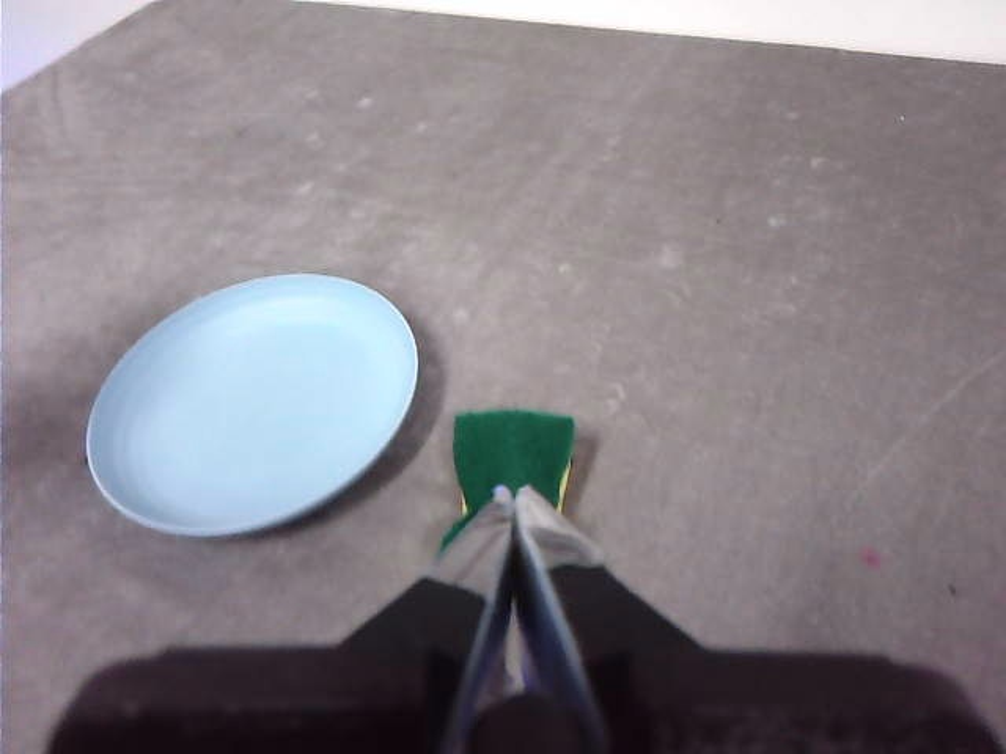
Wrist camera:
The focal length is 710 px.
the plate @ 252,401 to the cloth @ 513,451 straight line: 18.3 centimetres.
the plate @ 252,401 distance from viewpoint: 45.0 centimetres.
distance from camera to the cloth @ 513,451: 37.6 centimetres.
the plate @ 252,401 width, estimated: 19.5 centimetres.
